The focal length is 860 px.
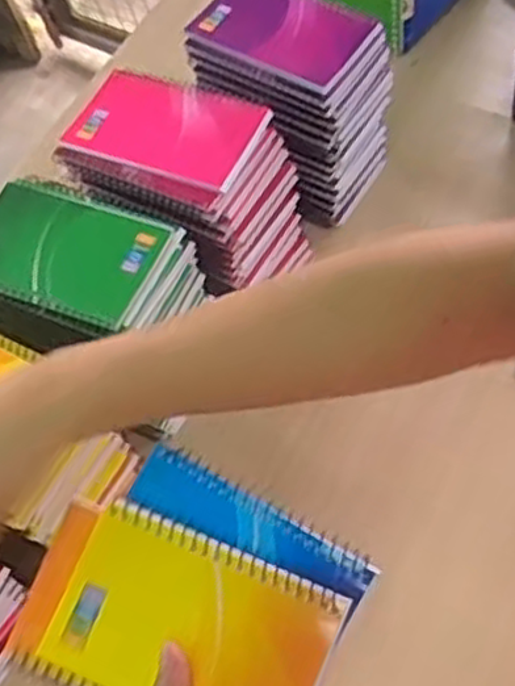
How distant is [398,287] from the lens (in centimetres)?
36.9

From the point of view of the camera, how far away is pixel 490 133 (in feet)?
2.673

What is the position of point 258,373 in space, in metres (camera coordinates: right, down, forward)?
(0.001, 0.014, 0.385)

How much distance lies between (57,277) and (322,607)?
0.292m

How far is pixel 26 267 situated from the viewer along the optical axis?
23.52 inches

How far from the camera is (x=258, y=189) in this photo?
649mm

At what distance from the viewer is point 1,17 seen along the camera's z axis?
2550 mm

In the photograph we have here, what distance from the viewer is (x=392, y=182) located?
0.777 m

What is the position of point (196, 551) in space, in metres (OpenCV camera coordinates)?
(-0.029, 0.103, 0.433)

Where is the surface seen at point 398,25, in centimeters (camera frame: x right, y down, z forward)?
(14.5, -32.3, 86.9)

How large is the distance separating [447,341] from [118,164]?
34.5 centimetres

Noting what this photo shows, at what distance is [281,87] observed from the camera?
0.662 metres

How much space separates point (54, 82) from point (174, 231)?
6.988 ft

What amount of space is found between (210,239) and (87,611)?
11.94 inches

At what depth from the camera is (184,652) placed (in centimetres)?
42.3

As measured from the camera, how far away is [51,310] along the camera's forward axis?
58.1 cm

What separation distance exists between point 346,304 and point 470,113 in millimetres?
535

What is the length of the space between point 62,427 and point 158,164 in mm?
301
